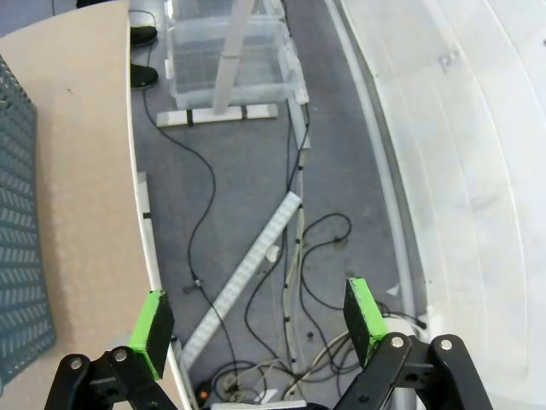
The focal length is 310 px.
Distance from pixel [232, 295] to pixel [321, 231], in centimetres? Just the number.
44.3
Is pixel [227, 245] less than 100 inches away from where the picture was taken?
yep
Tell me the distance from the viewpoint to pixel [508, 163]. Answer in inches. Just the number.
30.7
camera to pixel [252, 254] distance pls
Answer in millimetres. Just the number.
1197
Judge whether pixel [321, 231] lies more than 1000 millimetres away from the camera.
yep
